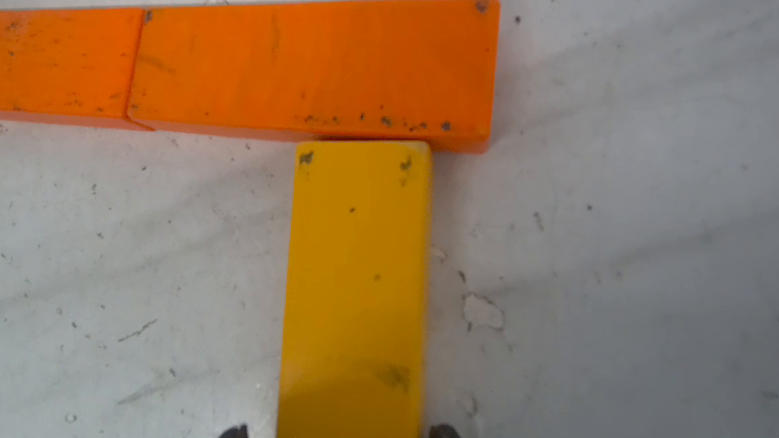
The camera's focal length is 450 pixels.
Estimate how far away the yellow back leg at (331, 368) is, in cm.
8.4
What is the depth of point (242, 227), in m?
0.112
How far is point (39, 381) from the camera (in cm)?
12.4
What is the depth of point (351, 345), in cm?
8.4
